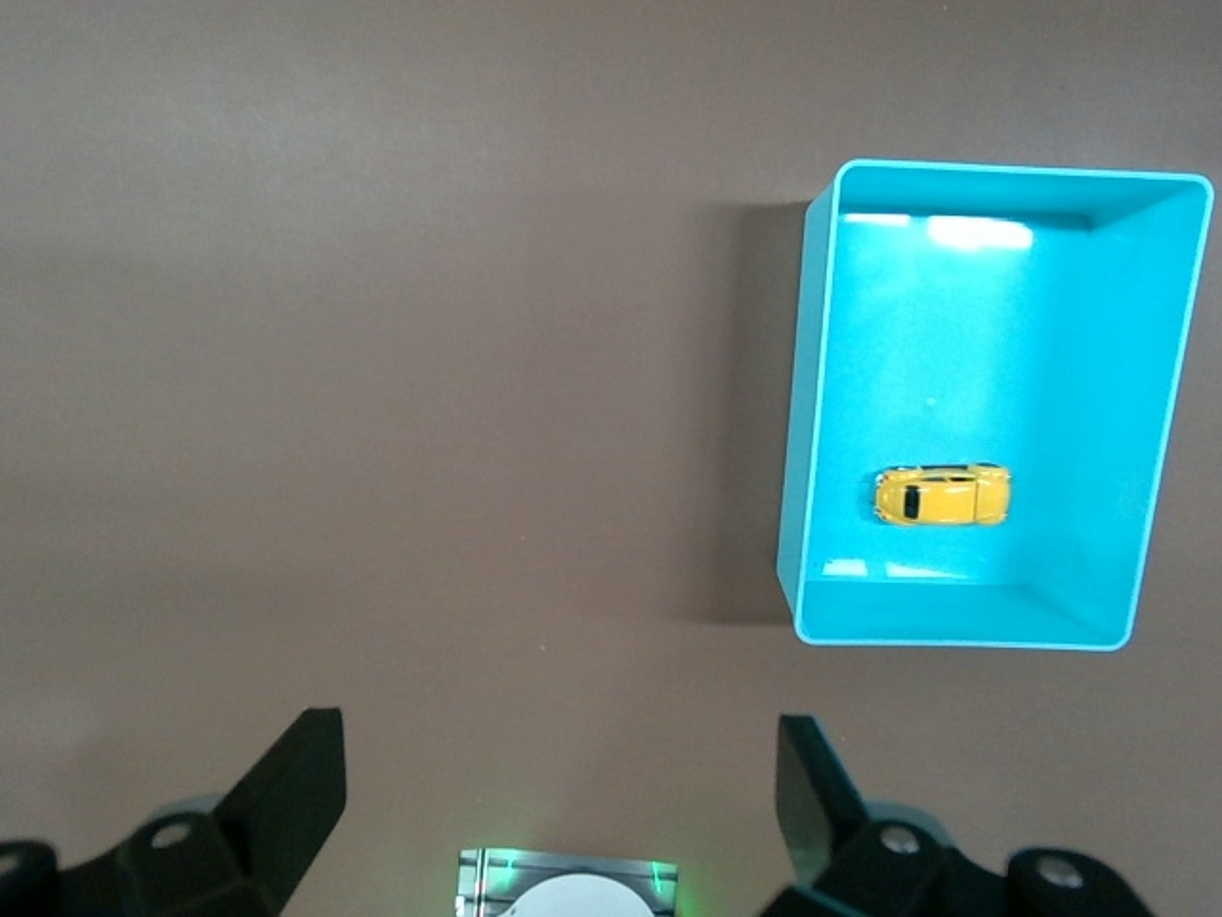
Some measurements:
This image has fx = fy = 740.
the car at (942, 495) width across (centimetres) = 4.4
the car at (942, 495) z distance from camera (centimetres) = 55.9
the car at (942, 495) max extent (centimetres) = 10.2
